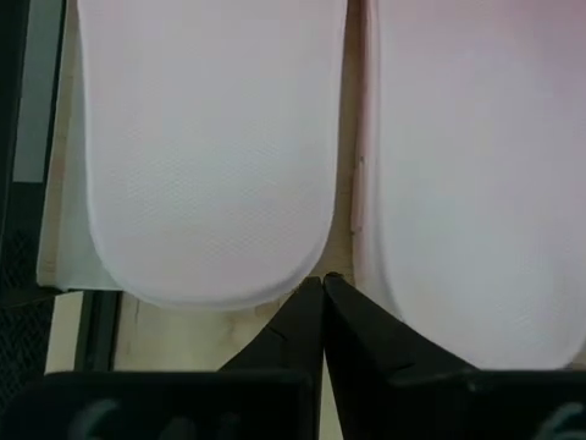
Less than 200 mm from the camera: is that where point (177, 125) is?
yes
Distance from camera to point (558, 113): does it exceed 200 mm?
no
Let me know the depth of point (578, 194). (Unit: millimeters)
127 mm
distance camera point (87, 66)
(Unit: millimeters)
112 mm
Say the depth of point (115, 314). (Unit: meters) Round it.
0.28 m
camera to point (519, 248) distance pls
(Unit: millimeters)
123 mm
